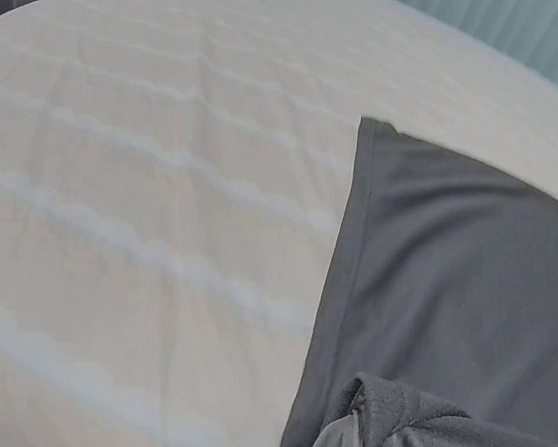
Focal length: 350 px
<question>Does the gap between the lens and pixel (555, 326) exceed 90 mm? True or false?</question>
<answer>true</answer>
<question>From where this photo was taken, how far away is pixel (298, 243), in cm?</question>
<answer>around 22.7 cm</answer>
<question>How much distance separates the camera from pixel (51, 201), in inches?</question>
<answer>around 8.1 in</answer>
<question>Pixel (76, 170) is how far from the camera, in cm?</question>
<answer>around 22.8 cm</answer>
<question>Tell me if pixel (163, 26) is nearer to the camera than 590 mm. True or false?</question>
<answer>true</answer>
